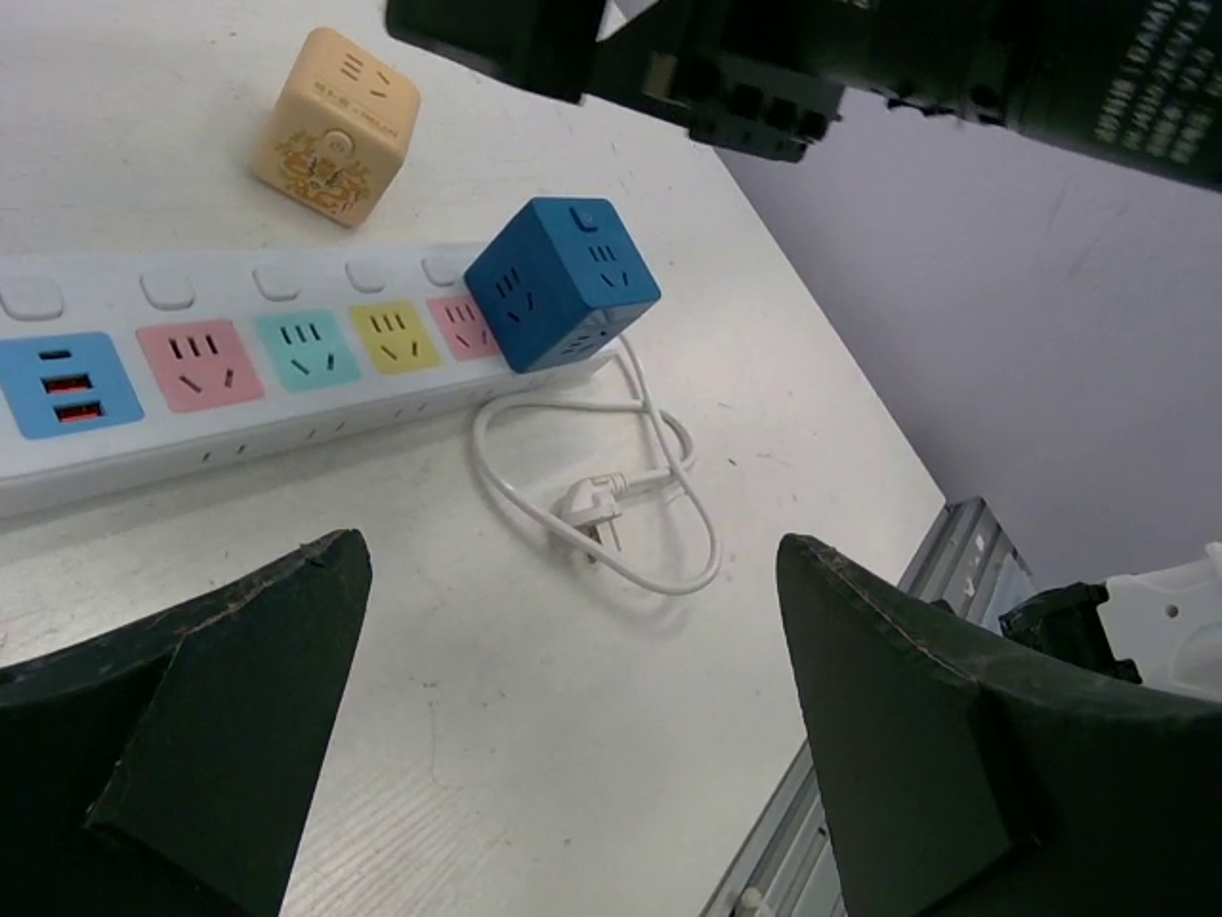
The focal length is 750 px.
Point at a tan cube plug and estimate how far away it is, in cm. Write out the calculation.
Pixel: (337, 134)
Edge pixels: (304, 202), (375, 58)
Size in pixels = √((375 − 304)² + (202 − 58)²) = 161 px
Physical size ≈ 7.5 cm
Distance from the camera = focal length × physical size / size in pixels = 750 × 7.5 / 161 = 34.9 cm
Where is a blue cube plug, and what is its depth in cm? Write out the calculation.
Pixel: (562, 281)
Edge pixels: (488, 318), (629, 239)
Size in pixels = √((629 − 488)² + (318 − 239)²) = 162 px
Physical size ≈ 7.9 cm
Distance from the camera = focal length × physical size / size in pixels = 750 × 7.9 / 162 = 36.6 cm
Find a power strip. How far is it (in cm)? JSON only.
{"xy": [155, 367], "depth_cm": 25.3}
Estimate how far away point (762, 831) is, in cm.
37.8
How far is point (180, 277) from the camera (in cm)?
27.2
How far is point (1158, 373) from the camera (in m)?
0.629
